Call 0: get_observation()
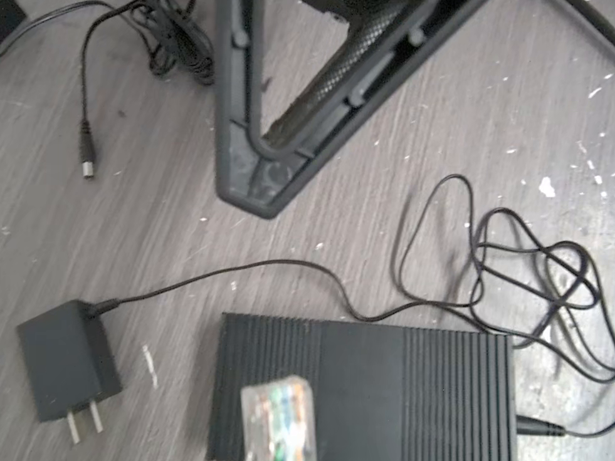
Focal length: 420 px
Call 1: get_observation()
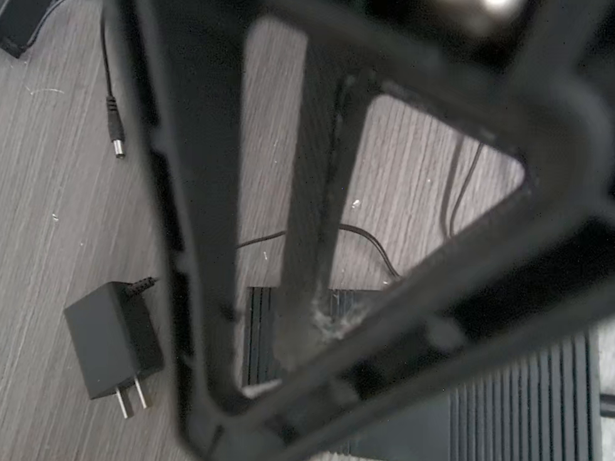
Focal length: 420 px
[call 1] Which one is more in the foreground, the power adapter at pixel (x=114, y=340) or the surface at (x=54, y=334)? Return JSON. {"result": "power adapter at pixel (x=114, y=340)"}
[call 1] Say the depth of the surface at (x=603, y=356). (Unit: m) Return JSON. {"result_m": 0.181}
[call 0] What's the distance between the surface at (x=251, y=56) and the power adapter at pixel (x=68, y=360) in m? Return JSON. {"result_m": 0.185}
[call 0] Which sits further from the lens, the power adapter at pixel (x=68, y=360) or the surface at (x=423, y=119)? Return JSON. {"result": "surface at (x=423, y=119)"}
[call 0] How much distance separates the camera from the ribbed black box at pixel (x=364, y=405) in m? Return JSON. {"result_m": 0.193}
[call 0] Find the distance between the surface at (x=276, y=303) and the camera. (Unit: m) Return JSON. {"result_m": 0.235}
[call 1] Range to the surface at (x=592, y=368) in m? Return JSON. {"result_m": 0.158}
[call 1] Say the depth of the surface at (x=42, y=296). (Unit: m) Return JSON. {"result_m": 0.259}
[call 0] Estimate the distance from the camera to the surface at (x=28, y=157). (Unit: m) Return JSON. {"result_m": 0.266}
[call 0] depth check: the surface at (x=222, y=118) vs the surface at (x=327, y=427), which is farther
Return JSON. {"result": "surface at (x=327, y=427)"}
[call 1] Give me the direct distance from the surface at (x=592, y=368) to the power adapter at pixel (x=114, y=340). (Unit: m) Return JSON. {"result_m": 0.211}
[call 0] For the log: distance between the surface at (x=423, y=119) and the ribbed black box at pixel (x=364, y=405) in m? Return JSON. {"result_m": 0.162}
